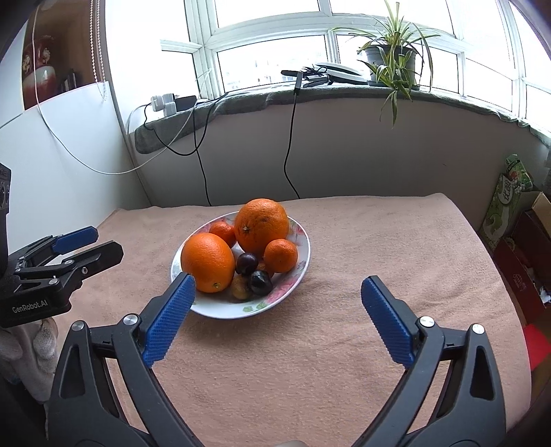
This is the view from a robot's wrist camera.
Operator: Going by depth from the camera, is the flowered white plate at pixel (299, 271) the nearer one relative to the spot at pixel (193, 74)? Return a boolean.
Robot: true
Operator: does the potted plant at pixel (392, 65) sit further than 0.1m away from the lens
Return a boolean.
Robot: true
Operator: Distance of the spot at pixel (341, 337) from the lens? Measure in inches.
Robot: 6.8in
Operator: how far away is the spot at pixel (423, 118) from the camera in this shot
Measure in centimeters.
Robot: 37.0cm
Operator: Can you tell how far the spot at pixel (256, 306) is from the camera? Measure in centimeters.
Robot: 19.2cm
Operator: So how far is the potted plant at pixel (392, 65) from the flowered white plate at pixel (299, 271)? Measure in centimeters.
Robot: 37.2cm
